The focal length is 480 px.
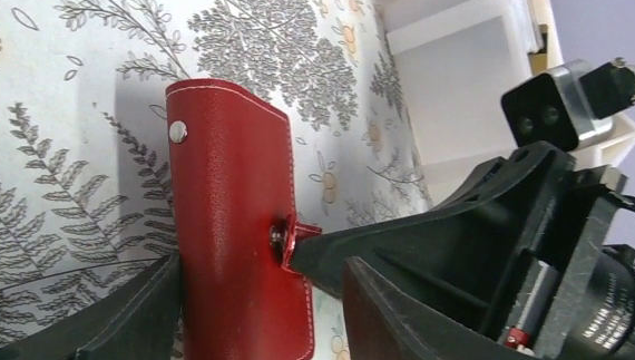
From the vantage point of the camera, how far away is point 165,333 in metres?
0.120

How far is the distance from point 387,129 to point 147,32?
0.571 feet

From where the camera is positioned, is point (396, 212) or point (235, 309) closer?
point (235, 309)

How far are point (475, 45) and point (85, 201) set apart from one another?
0.234 metres

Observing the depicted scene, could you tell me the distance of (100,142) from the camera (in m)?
0.152

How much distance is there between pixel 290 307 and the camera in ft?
0.572

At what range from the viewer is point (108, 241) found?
0.148 metres

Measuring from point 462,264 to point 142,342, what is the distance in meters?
0.138

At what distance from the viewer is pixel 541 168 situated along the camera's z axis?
0.679 feet

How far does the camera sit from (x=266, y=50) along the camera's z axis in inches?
8.97

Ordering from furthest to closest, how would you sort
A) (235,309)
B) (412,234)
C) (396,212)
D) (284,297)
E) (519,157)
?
(396,212) > (519,157) > (412,234) > (284,297) > (235,309)

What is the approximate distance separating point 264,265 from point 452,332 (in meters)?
0.083

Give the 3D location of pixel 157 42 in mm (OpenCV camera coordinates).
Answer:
(-60, -51, 177)

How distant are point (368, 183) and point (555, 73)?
107mm

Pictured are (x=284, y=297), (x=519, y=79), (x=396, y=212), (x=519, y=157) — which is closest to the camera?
(x=284, y=297)

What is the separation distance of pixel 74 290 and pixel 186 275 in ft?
0.113

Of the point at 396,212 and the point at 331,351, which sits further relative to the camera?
the point at 396,212

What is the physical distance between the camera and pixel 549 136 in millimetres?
249

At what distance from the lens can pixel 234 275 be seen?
14.3 centimetres

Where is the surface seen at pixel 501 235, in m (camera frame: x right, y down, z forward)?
(0.075, 0.023, 0.203)

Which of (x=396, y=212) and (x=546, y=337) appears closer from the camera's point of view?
(x=546, y=337)

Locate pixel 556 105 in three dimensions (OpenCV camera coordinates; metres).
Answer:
(0.112, -0.035, 0.240)

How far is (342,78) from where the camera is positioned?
10.93 inches
